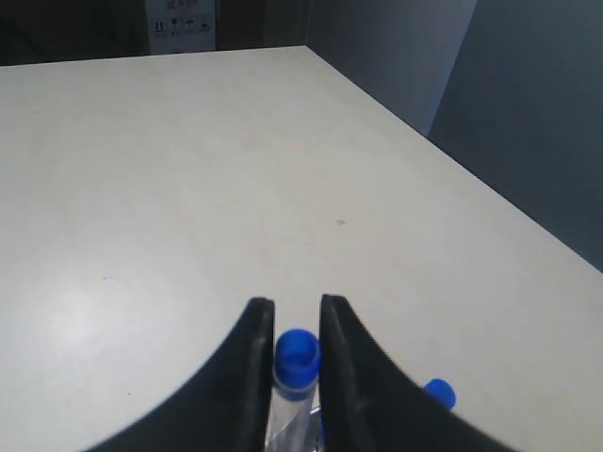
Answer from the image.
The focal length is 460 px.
What's the range from the camera to the blue-capped tube at (297, 358)?
About 10.7 centimetres

please estimate depth for the spot at (265, 149)
About 52.1 centimetres

Which one is more in the foreground, the spot at (180, 407) or the spot at (202, 49)?
The spot at (180, 407)

How far is the spot at (601, 43) from where the picture was taken?
About 67.5 centimetres

For this image, determine the depth of the spot at (259, 405).
About 8.2 centimetres

From the camera, how far is the spot at (138, 212)?
About 41.0 centimetres

